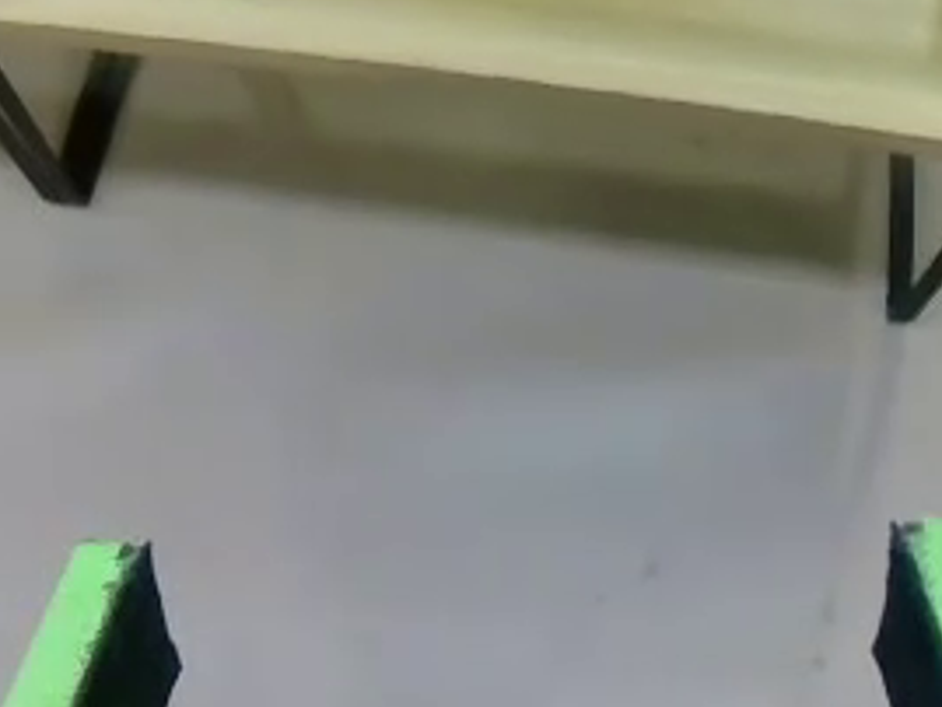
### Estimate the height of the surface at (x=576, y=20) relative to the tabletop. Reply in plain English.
Its height is 16.0 cm.

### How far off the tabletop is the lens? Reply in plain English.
It's 53.6 cm up.

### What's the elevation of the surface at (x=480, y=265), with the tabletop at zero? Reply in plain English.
Its height is 0.0 cm.

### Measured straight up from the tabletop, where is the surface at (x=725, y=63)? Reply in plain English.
Its height is 16.0 cm.

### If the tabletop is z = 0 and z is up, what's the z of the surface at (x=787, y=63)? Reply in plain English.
Its height is 16.1 cm.

